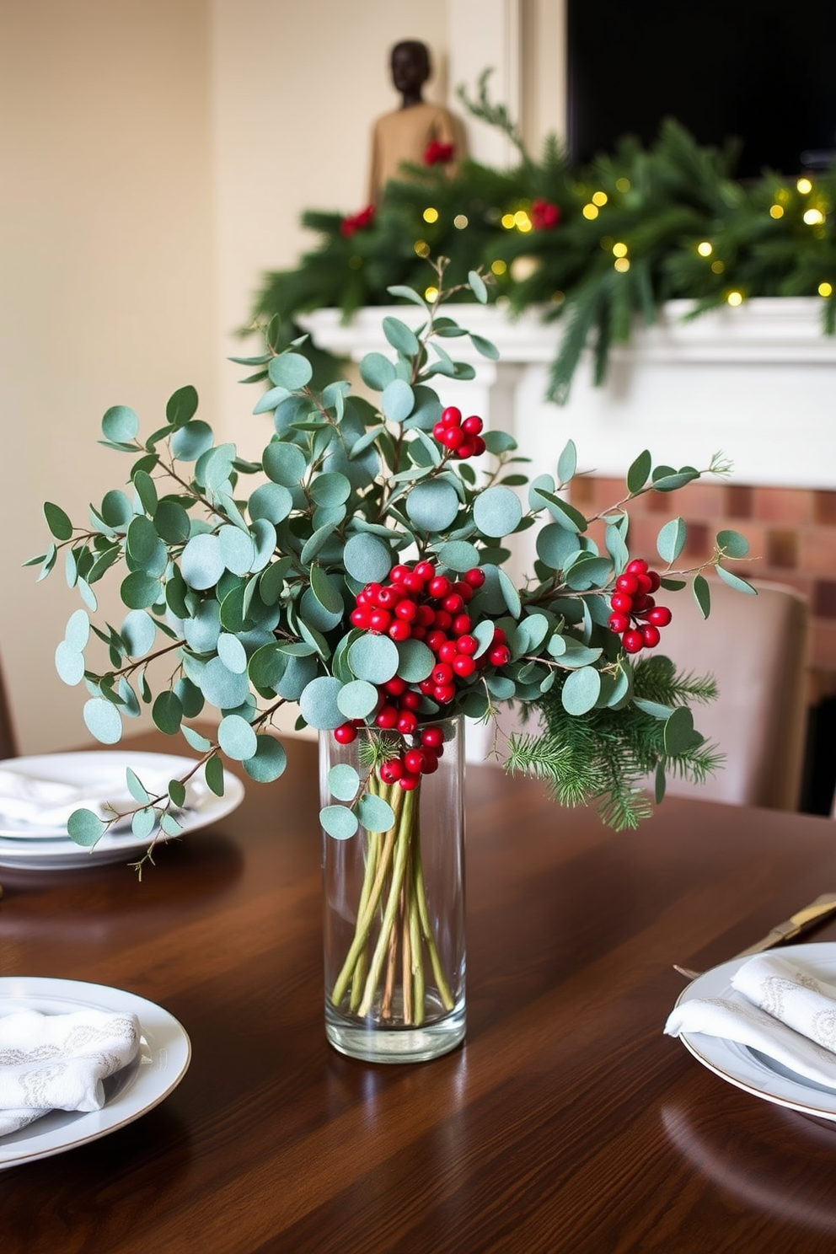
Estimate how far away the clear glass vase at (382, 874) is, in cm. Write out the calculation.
Opposite edges: (361, 737), (365, 1061)
Physical size ≈ 19.1 cm
Apparent size = √((365 − 361)² + (1061 − 737)²) = 324 px
Focal length ≈ 1330 px
Distance from the camera = focal length × physical size / apparent size = 1330 × 19.1 / 324 = 78.4 cm
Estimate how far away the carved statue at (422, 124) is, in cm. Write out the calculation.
Opposite edges: (419, 41), (370, 205)
Physical size ≈ 38.5 cm
Apparent size = √((419 − 370)² + (205 − 41)²) = 171 px
Distance from the camera = focal length × physical size / apparent size = 1330 × 38.5 / 171 = 299.4 cm
